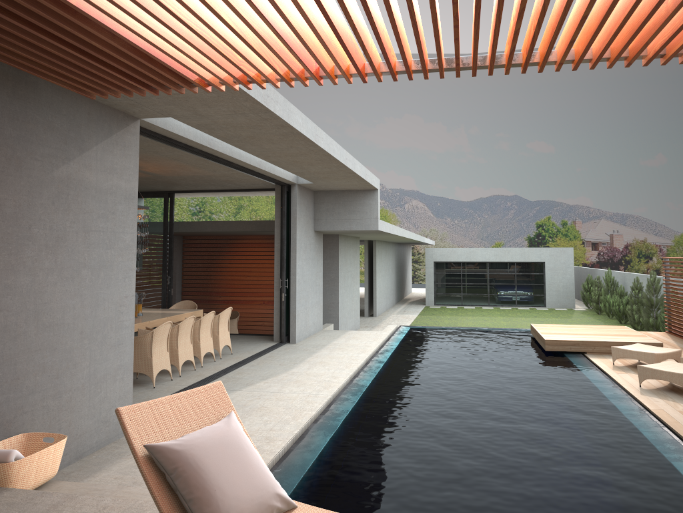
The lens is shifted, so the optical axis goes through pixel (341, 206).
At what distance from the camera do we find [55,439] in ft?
14.9

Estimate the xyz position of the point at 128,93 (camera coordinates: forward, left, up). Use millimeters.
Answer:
(4648, 1680, 896)

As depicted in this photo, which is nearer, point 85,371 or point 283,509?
point 283,509

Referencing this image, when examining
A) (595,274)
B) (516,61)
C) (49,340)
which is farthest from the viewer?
(595,274)

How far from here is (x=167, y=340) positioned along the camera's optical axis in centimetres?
873

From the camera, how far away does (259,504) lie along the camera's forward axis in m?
2.69

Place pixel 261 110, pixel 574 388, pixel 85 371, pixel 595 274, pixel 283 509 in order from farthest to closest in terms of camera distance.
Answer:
pixel 595 274 > pixel 574 388 > pixel 261 110 > pixel 85 371 > pixel 283 509

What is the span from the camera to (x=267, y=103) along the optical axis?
584 cm

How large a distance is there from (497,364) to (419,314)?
14.3 metres

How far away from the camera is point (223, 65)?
398cm

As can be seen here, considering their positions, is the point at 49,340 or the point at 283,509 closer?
the point at 283,509

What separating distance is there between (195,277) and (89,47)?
14311 mm

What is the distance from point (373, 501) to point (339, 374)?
15.1 feet

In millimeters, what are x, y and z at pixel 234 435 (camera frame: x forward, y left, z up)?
(2919, 530, -1129)

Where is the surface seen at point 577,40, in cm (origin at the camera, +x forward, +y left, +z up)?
(384, -154, 108)

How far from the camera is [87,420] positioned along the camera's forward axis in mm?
5364

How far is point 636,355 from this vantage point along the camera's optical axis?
9.37 m

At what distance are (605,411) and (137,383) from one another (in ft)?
19.9

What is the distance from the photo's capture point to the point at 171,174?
10.8 m

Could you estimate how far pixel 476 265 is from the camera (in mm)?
28182

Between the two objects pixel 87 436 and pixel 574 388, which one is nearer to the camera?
pixel 87 436

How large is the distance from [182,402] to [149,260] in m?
11.2

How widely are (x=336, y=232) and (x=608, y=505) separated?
36.1ft
